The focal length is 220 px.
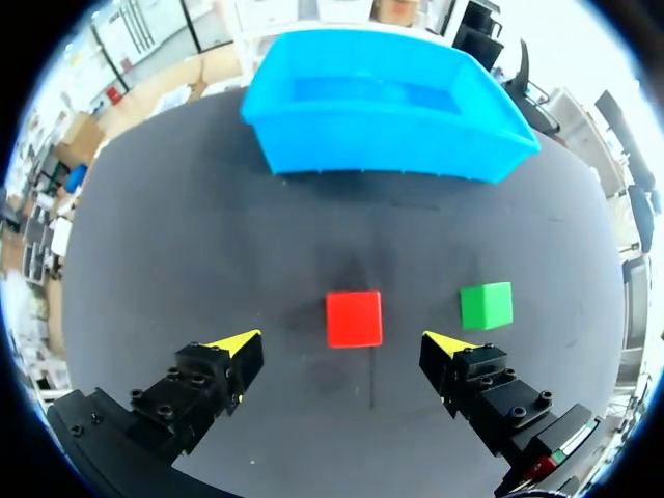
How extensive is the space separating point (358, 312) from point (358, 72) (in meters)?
0.263

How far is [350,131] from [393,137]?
30mm

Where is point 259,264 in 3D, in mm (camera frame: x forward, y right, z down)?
(146, -57, 7)

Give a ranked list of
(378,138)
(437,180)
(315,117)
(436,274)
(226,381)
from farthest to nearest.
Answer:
(437,180), (436,274), (378,138), (315,117), (226,381)

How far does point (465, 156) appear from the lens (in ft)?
0.466

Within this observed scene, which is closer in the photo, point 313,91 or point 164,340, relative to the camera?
point 164,340

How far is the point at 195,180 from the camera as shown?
0.525ft

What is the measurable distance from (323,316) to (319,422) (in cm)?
8.0

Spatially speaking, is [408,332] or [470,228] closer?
[408,332]

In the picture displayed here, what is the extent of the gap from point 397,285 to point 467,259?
65 millimetres

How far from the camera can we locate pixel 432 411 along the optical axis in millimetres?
125

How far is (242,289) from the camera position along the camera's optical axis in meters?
0.141

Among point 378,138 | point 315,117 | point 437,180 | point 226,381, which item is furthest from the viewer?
point 437,180

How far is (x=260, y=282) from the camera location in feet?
0.470

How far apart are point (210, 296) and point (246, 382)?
82 millimetres

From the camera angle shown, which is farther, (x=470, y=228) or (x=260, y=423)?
(x=470, y=228)

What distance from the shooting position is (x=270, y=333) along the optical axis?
13.5cm

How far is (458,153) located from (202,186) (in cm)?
21.4

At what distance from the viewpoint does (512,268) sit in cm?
15.7

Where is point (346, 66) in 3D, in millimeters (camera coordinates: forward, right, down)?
(188, 5, -220)

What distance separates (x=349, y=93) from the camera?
19.4 centimetres

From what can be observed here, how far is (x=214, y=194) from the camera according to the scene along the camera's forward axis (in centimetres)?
15.8

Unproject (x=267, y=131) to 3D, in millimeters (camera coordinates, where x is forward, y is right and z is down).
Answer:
(117, -47, -78)
